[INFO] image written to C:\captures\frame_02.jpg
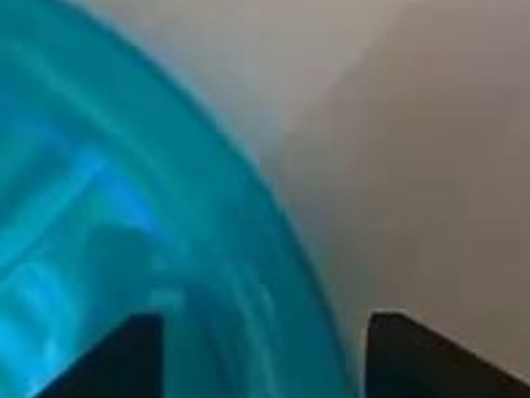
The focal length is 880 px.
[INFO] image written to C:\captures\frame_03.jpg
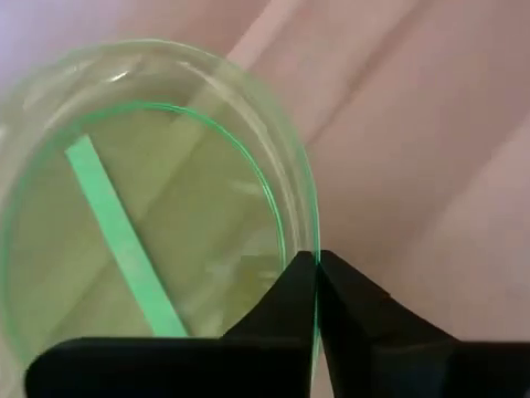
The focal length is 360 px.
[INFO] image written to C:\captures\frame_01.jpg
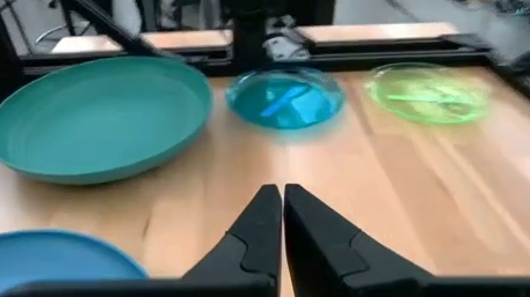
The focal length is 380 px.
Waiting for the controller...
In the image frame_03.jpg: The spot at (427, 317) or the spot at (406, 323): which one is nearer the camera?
The closer one is the spot at (406, 323).
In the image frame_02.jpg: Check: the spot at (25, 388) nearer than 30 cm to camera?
yep
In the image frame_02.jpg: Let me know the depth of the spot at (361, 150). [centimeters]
12.5 cm, roughly.
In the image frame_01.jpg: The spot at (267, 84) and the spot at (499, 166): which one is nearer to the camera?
The spot at (499, 166) is closest.
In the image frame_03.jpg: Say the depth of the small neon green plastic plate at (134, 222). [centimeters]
That's 14.2 cm.
